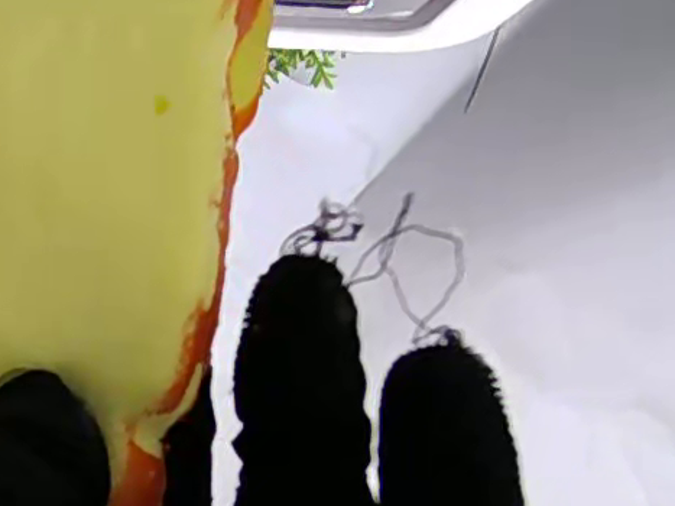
please estimate depth for the point at (x=376, y=12)
Report lengths in centimeters. 21.8 cm.
I'd like the distance from the camera to the point at (x=376, y=298). Report lengths in centimeters. 78.5 cm.
How far from the point at (x=304, y=28) is the point at (x=654, y=77) in centimeters? 47.1 cm.
The point at (x=304, y=28) vs the point at (x=654, y=77), which is nearer the lens? The point at (x=304, y=28).
Is the point at (x=318, y=194) nearer the camera than the point at (x=565, y=476) is? No.
I want to know how far the point at (x=376, y=12) is from the point at (x=318, y=194). Report lengths in centimeters. 67.1 cm.
Check whether the distance from the camera to the point at (x=162, y=116) is below 20 cm. Yes.
